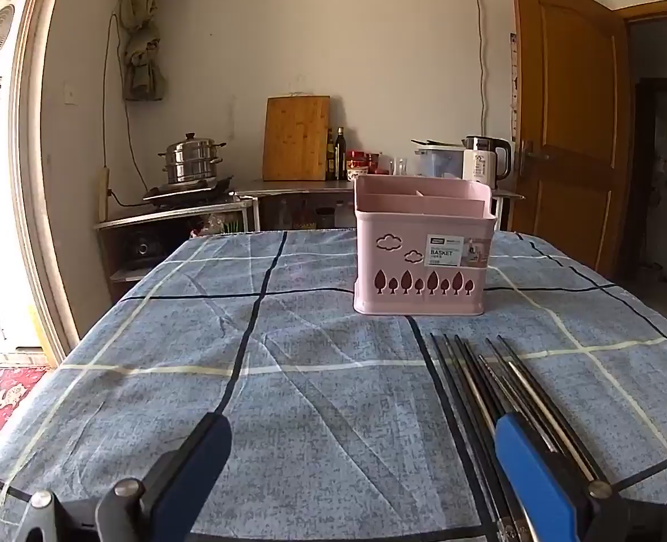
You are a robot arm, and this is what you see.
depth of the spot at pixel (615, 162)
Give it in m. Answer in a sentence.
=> The camera sees the spot at pixel (615, 162) at a depth of 1.341m.
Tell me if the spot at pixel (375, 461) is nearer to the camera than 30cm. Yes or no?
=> Yes.
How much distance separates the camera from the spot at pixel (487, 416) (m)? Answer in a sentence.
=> The spot at pixel (487, 416) has a depth from the camera of 0.208m.
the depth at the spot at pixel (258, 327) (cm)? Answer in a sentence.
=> The estimated depth of the spot at pixel (258, 327) from the camera is 33.7cm.
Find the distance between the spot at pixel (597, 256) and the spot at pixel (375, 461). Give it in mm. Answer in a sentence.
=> As the crow flies, the spot at pixel (597, 256) to the spot at pixel (375, 461) is 1989mm.
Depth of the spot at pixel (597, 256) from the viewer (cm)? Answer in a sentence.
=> The spot at pixel (597, 256) lies at roughly 153.1cm from the camera.
